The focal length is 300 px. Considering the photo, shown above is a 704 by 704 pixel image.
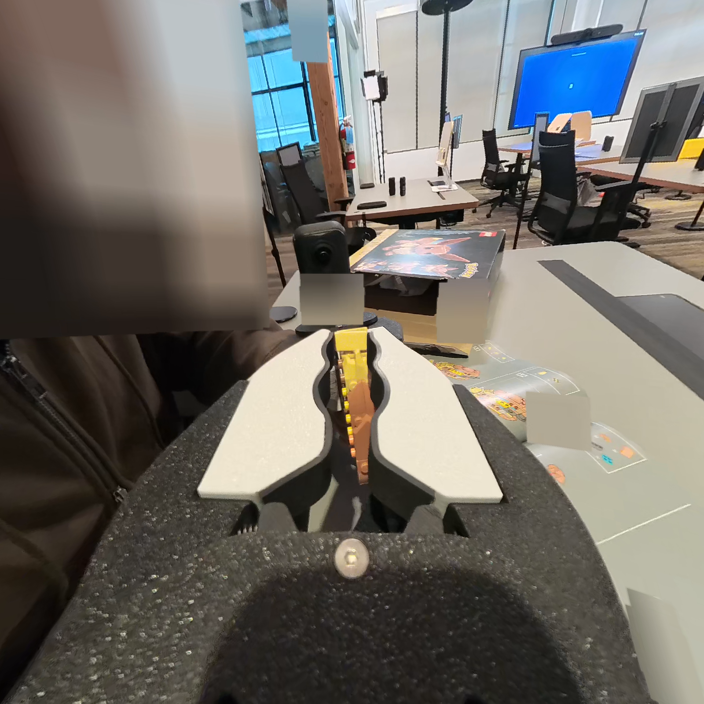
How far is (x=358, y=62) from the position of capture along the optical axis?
4.63 metres

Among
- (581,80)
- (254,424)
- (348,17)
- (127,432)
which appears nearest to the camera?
(254,424)

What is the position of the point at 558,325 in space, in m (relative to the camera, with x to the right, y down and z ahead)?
(0.309, -0.040, 0.442)

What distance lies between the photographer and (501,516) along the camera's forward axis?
0.06 meters

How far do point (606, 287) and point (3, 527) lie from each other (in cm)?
77.4

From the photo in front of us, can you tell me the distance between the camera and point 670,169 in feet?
6.32

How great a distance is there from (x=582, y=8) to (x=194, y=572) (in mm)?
7602

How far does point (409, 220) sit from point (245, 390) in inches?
75.93

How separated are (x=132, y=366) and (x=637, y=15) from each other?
7.53 meters

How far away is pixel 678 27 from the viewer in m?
4.18

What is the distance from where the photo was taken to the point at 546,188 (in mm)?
2125

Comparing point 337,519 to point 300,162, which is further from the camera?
point 300,162

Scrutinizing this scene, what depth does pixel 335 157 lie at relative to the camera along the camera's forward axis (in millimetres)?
2586

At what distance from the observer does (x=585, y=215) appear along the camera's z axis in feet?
6.62

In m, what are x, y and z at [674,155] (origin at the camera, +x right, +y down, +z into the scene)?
(1.527, -0.931, 1.400)

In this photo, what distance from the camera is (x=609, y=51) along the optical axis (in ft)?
13.78

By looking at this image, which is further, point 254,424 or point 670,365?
point 670,365
